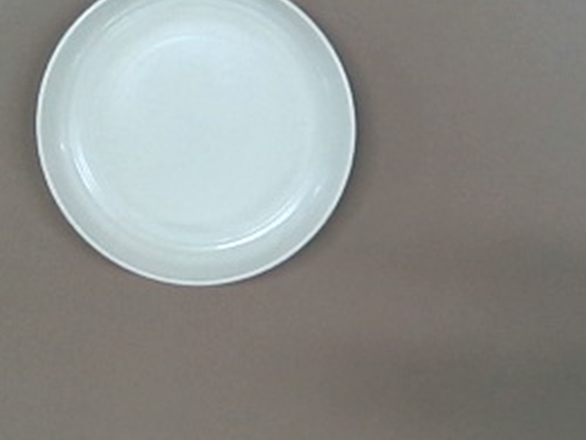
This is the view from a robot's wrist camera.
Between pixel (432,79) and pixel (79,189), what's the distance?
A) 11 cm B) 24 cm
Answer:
B
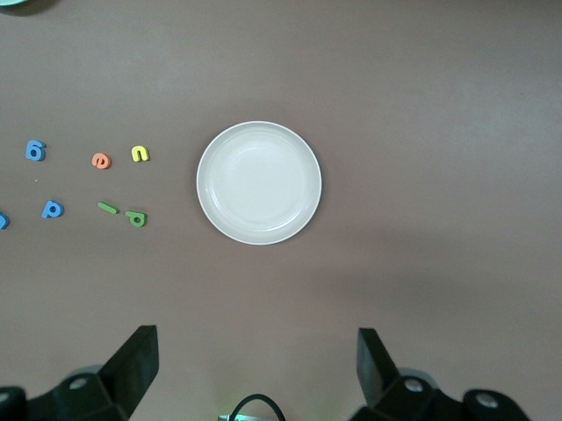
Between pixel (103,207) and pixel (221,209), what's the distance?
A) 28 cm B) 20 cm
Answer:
B
